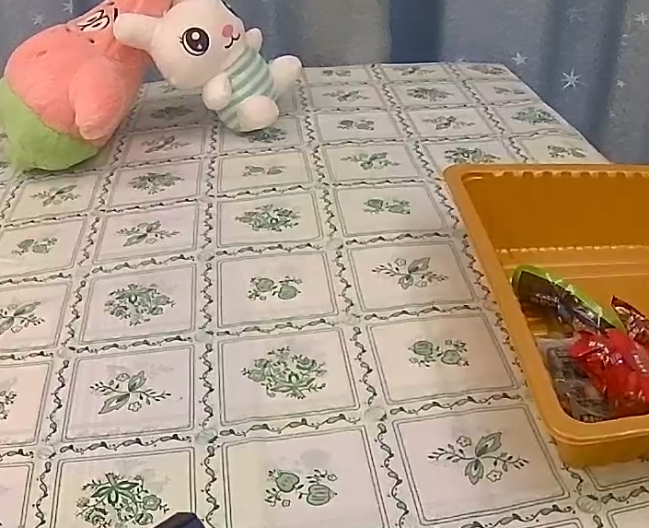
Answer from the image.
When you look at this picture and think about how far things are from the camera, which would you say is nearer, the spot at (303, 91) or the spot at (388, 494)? The spot at (388, 494)
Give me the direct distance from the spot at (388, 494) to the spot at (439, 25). Around 74.1 centimetres
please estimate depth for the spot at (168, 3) Around 64.8 centimetres
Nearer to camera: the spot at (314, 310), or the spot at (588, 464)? The spot at (588, 464)
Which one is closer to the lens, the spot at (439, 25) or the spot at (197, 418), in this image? The spot at (197, 418)
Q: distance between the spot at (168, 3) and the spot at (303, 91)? Around 20.2 centimetres
